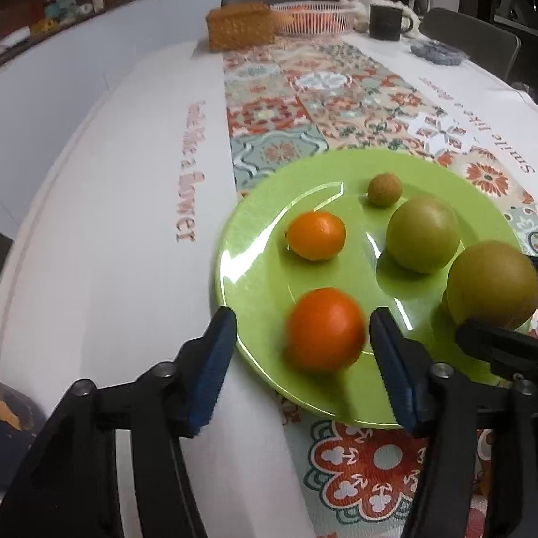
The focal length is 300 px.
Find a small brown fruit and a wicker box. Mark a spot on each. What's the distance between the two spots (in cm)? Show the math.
Small brown fruit: at (384, 189), depth ≈ 21.6 cm
Wicker box: at (240, 24), depth ≈ 54.5 cm
Gap in the image plane ≈ 49.7 cm
Depth gap = 54.5 - 21.6 = 32.9 cm
Distance = √(gap in the image plane² + depth gap²) = √(49.7² + 32.9²) = 59.6 cm
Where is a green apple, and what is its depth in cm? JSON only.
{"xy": [422, 234], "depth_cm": 16.6}
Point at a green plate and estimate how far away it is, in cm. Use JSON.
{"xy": [257, 258], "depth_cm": 19.0}
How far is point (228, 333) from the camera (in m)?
0.11
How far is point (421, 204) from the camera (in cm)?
17.2
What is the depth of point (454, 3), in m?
1.21
